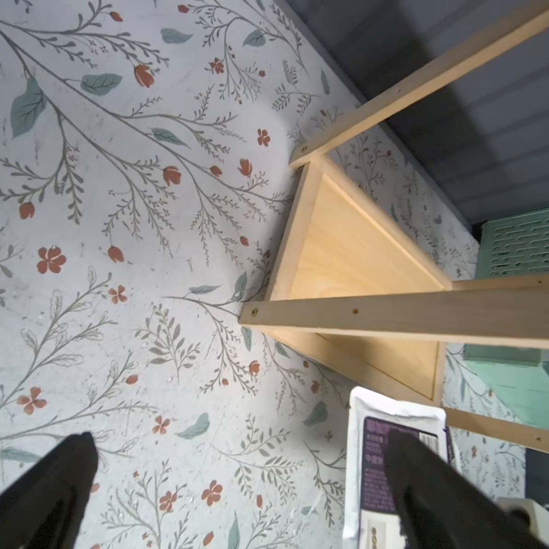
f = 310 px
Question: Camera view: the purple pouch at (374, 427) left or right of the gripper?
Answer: right

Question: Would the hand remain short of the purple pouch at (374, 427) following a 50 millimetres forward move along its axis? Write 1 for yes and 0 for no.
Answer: 1

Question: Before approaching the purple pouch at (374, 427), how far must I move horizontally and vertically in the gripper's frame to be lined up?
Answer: 103 millimetres to the right, 110 millimetres down

